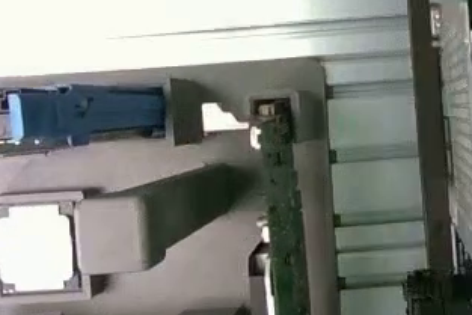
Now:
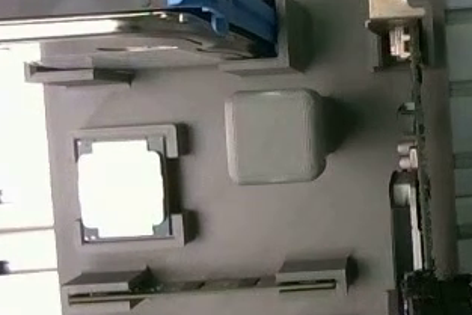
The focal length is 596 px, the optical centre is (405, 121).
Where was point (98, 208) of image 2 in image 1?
[14, 266]
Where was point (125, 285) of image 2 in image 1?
out of view
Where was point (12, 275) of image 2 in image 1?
out of view
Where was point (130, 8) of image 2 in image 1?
out of view
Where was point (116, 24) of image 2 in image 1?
out of view
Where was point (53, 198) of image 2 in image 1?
out of view
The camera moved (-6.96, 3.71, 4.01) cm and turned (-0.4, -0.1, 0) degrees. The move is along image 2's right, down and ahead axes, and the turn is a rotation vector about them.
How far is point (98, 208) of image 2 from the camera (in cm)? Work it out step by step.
In image 1: (14, 266)
Lens distortion: too large to triangulate
Depth ≈ 30.2 cm
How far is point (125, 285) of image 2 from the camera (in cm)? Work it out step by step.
In image 1: out of view, so can't triangulate
Depth ≈ 29.5 cm
